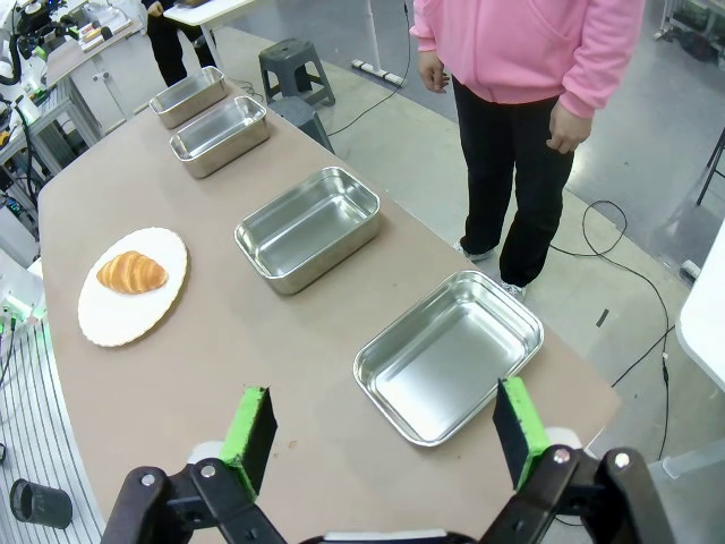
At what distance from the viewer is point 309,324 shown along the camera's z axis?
19.94 inches

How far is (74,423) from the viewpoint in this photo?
0.471 meters

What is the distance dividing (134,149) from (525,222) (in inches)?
42.76

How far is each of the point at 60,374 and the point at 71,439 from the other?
20.7 cm

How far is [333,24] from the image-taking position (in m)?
3.126

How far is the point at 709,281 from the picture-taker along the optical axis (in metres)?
0.438

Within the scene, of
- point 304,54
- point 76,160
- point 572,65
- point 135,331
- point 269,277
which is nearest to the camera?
point 269,277

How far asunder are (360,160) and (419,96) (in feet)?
2.189

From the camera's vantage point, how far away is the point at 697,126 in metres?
1.834

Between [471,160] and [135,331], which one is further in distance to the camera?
[471,160]

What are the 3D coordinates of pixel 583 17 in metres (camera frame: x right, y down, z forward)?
(0.388, -0.462, 0.536)

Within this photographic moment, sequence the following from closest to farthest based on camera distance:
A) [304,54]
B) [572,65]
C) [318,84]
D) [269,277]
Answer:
[269,277]
[572,65]
[304,54]
[318,84]

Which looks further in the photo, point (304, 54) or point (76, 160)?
point (304, 54)

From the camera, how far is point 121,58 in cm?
254.3

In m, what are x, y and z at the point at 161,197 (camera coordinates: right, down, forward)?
(-0.384, -0.157, 0.701)

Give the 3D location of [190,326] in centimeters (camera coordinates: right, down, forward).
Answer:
(-24.0, 6.5, 53.2)

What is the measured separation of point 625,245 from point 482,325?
1436 millimetres

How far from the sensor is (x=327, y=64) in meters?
2.715

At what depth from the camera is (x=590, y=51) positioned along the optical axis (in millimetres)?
562

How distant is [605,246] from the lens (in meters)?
1.508

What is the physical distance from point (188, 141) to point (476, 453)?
749 millimetres

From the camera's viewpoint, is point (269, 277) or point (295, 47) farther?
point (295, 47)

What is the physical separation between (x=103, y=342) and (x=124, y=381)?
0.073 m
